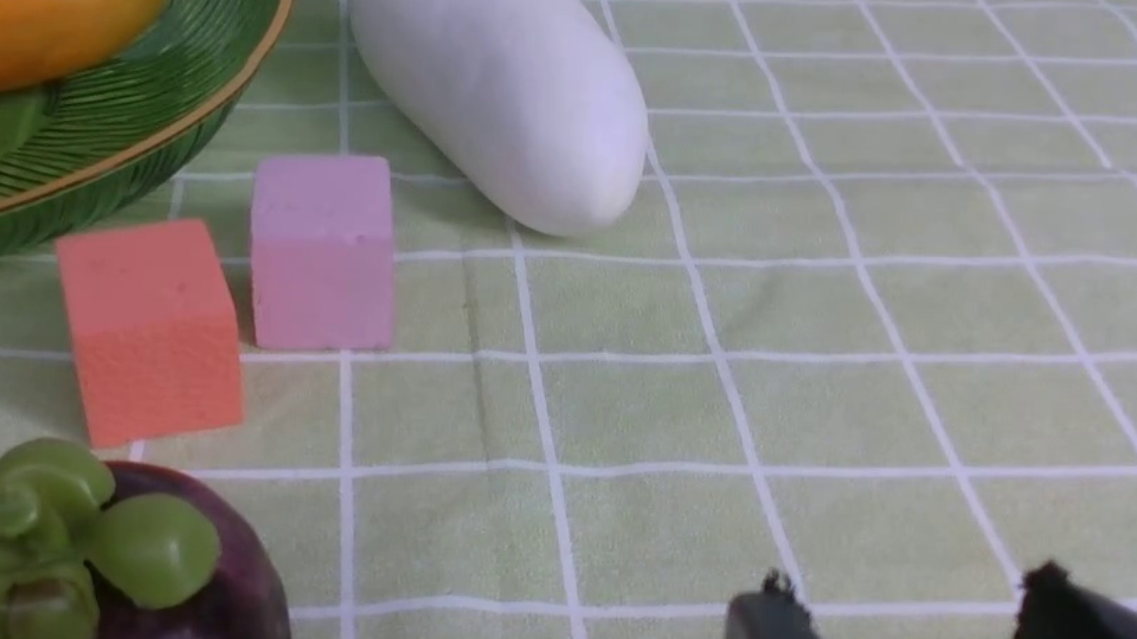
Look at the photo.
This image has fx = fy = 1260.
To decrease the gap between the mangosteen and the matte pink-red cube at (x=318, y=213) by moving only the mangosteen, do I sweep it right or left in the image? right
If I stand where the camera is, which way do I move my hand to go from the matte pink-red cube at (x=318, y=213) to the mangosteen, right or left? left
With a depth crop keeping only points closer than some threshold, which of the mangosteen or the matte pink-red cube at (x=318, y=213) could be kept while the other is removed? the mangosteen
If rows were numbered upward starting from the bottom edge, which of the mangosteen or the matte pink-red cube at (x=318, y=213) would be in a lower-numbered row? the mangosteen
